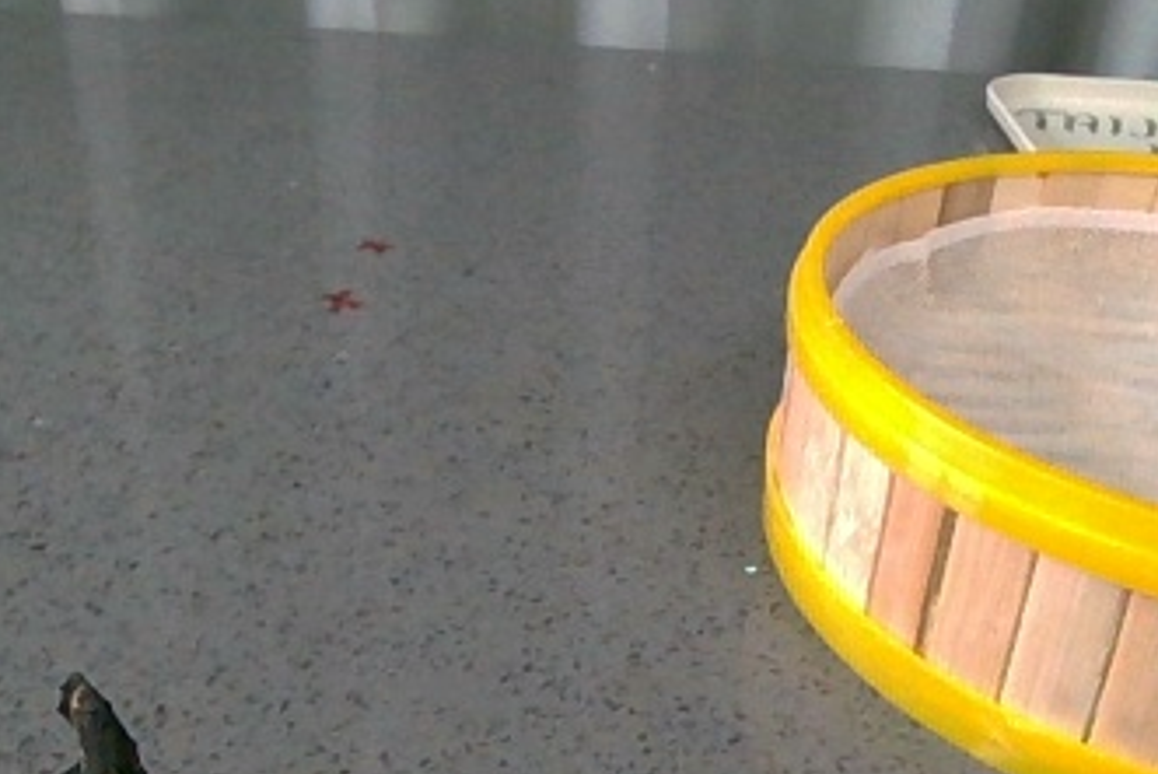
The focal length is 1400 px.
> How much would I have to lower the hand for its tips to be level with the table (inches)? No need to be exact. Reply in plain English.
The tips are 5 inches up.
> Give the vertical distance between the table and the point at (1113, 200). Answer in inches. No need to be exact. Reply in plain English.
It's 2 inches up.
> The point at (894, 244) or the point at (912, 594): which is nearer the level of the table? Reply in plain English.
It's the point at (912, 594).
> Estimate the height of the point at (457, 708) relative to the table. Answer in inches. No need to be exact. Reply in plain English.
It's 0 inches up.
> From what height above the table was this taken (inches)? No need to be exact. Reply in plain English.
The camera is at 8 inches.
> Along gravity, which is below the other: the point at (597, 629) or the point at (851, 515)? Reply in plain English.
The point at (597, 629) is lower.
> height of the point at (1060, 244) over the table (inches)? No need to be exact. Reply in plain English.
Its height is 2 inches.
